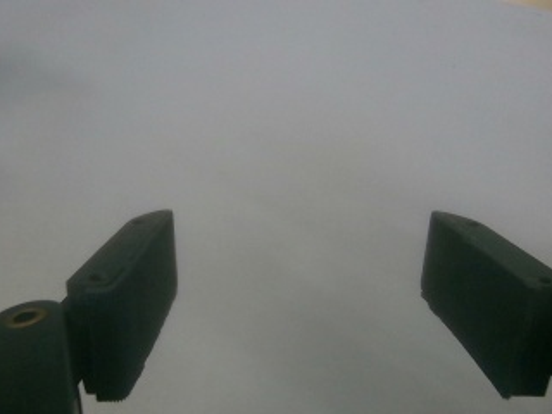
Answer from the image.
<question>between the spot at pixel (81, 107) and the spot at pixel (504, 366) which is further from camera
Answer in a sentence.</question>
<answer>Ranking the spot at pixel (81, 107) and the spot at pixel (504, 366) by depth, the farther comes out as the spot at pixel (81, 107).</answer>
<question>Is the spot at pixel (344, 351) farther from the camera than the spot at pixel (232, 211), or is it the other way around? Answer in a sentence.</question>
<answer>In terms of distance to the camera, between the spot at pixel (344, 351) and the spot at pixel (232, 211) the larger belongs to the spot at pixel (232, 211).</answer>
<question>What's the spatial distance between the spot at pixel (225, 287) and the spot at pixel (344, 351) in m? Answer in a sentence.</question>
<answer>The direct distance between the spot at pixel (225, 287) and the spot at pixel (344, 351) works out to 0.057 m.</answer>
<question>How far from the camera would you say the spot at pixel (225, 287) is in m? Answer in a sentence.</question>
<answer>Seen from the camera, the spot at pixel (225, 287) lies at a depth of 0.168 m.</answer>
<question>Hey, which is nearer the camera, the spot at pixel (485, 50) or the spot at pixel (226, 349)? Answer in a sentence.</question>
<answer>Measured from the camera, the closer of the spot at pixel (485, 50) and the spot at pixel (226, 349) is the spot at pixel (226, 349).</answer>
